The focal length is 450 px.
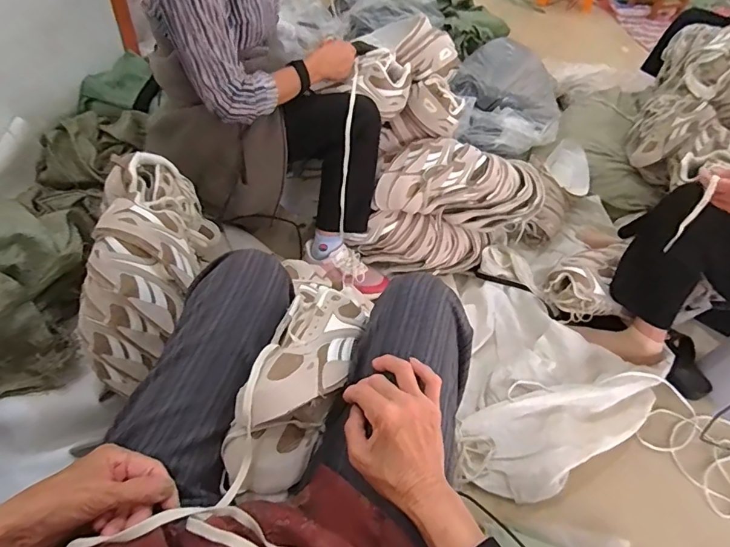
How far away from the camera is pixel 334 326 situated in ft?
1.78

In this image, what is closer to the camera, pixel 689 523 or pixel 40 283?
pixel 40 283

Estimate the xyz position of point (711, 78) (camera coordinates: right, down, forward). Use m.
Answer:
(0.883, -0.497, 1.158)

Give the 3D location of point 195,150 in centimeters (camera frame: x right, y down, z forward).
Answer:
(-36.2, -26.3, 97.0)

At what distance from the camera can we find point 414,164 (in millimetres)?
1030

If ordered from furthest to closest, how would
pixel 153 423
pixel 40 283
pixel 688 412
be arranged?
pixel 688 412
pixel 40 283
pixel 153 423

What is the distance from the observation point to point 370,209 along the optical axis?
3.471 ft

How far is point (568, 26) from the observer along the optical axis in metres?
2.40

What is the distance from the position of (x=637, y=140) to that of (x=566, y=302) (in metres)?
0.59

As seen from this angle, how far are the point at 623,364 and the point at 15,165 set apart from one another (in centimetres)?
131.2

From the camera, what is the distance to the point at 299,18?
1.94 meters

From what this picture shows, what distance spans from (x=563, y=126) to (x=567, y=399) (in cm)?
96.0

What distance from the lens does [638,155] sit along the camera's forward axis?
1281 millimetres

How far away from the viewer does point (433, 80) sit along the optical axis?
3.393 ft

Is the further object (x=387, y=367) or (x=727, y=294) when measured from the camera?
(x=727, y=294)

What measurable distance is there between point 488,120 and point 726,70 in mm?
620

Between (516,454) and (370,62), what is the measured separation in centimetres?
83.0

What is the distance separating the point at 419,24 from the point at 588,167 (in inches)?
27.01

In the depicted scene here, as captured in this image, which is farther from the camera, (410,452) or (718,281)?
(718,281)

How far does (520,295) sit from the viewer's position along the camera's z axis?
109.8 centimetres

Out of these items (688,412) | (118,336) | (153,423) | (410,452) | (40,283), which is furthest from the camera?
(688,412)

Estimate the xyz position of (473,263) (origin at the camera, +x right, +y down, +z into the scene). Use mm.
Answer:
(272, -25, 1143)

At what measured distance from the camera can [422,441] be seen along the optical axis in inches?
16.44
